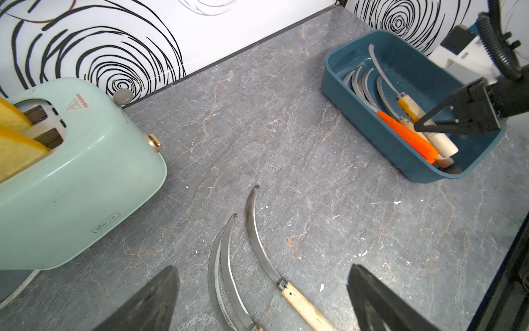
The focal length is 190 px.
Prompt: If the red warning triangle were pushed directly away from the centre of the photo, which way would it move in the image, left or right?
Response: left

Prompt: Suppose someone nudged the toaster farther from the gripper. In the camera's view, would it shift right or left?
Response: left

